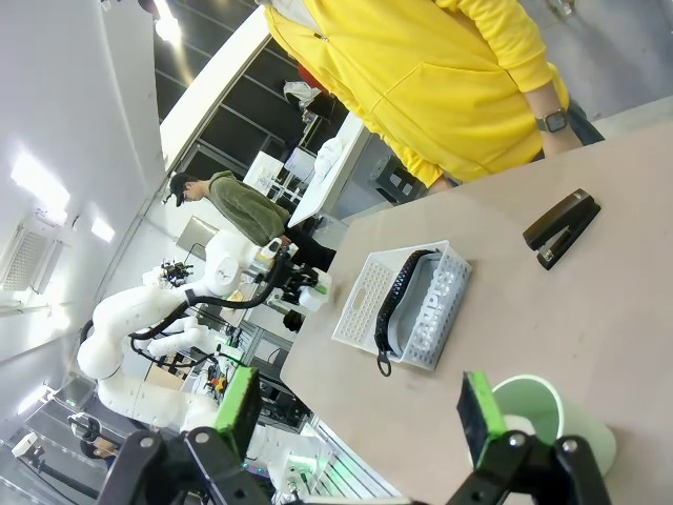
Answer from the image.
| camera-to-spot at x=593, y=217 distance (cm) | 43.3 |
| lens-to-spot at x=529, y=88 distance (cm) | 54.9 |
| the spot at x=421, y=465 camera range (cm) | 56.6 |
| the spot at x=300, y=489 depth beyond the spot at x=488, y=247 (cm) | 27.4 |
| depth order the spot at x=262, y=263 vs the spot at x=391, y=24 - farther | spot at x=262, y=263 |
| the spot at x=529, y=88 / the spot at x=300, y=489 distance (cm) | 109.3 |
